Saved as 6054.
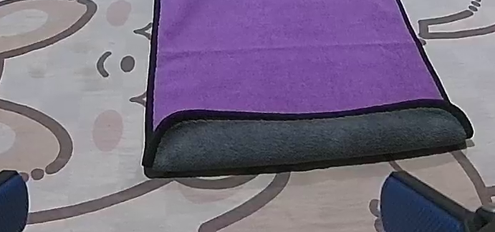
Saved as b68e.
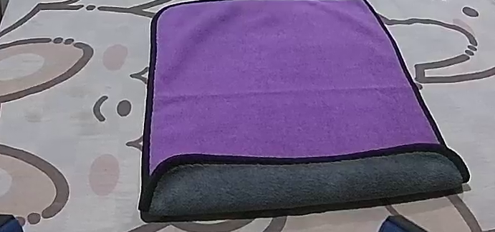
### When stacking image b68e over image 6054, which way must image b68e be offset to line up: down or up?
Up

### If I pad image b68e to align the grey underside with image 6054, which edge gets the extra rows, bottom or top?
Bottom

